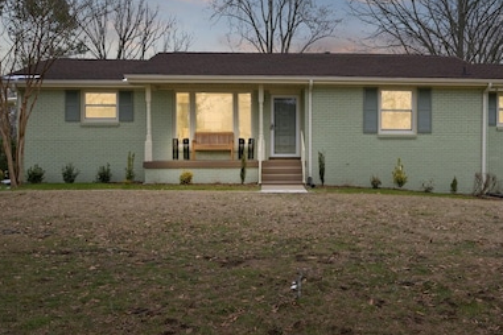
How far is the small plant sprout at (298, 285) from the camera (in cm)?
442.6
